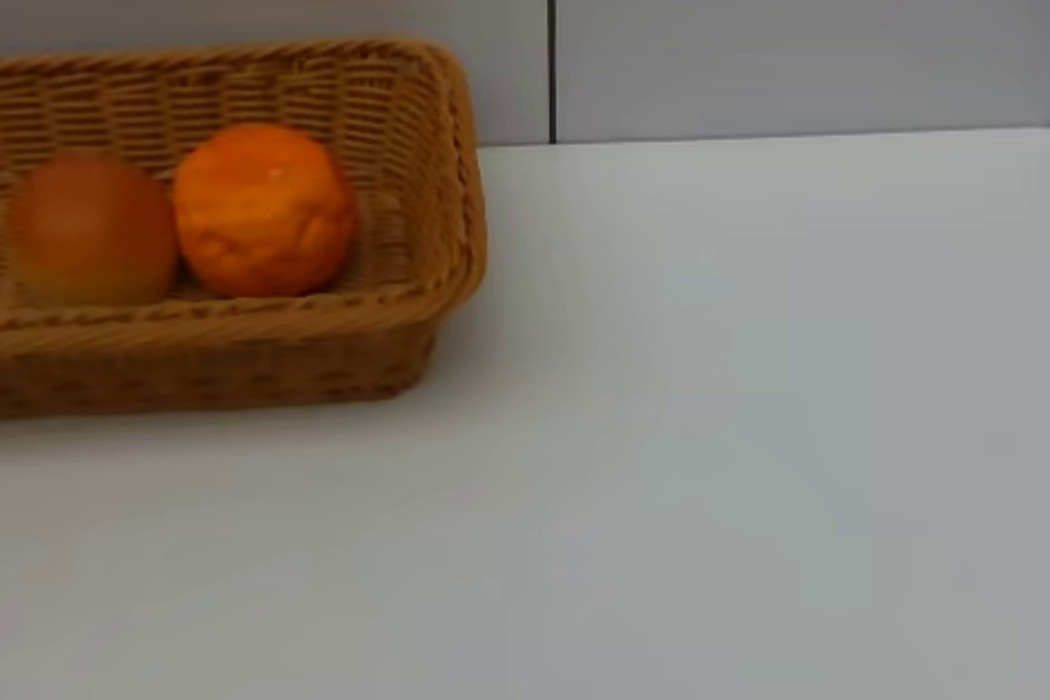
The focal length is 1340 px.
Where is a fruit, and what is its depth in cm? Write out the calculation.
Location: (268, 214)
Edges: (176, 211), (354, 211)
Span in the image = 354 - 176 = 178 px
Real span ~ 6.8 cm
Depth = focal length * real span / span in the image = 1340 * 6.8 / 178 = 51.2 cm
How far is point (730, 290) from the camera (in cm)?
57.8
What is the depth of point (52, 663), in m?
0.449
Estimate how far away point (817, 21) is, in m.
0.609
